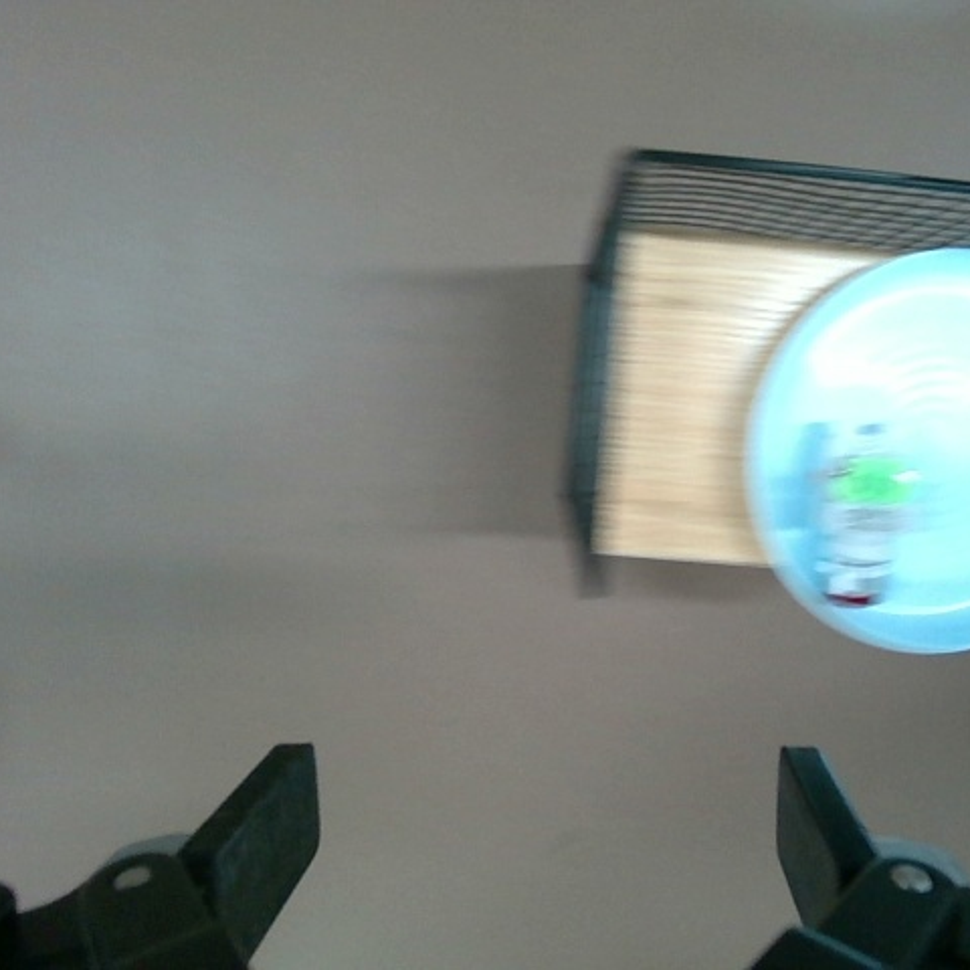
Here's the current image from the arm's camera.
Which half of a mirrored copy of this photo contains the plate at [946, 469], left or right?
left
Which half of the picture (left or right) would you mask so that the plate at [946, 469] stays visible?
left
